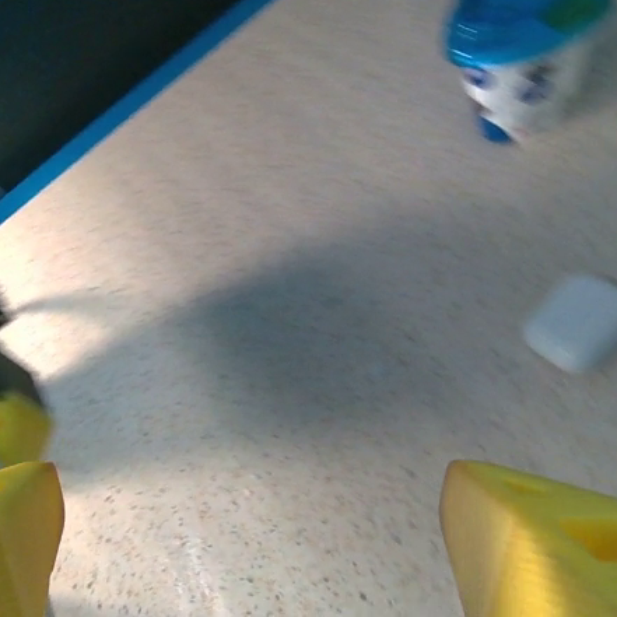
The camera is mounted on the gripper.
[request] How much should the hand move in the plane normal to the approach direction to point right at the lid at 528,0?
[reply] Move 183 mm to the right and 83 mm up.
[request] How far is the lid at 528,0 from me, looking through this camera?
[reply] Maybe 353 mm.
